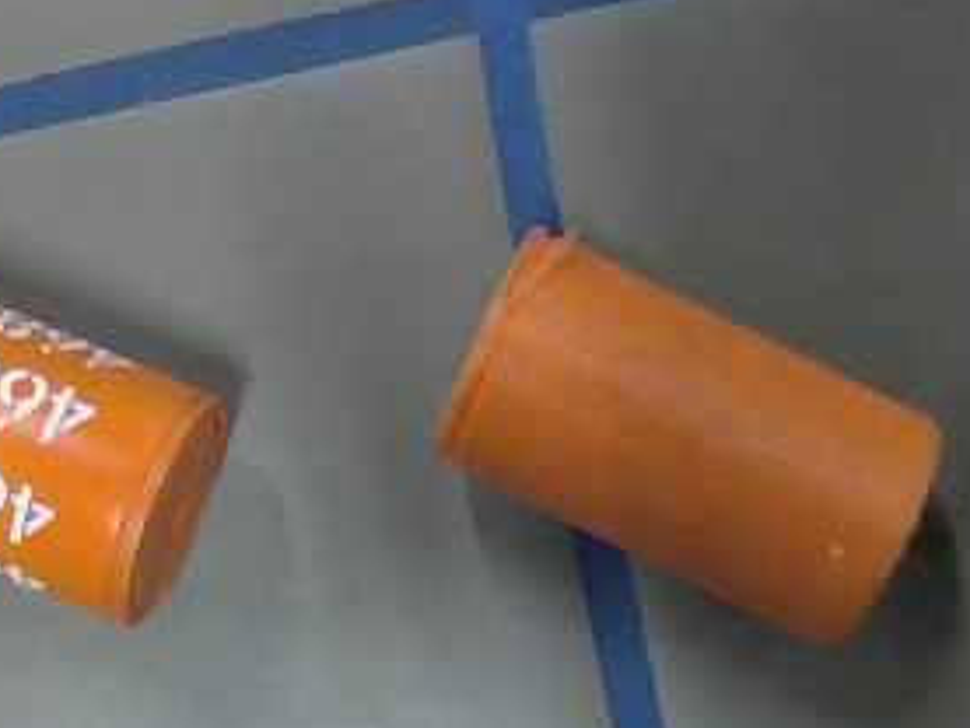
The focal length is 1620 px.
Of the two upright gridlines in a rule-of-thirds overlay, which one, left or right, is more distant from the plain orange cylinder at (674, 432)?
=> left
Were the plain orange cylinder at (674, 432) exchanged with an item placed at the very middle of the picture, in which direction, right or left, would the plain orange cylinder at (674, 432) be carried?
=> left
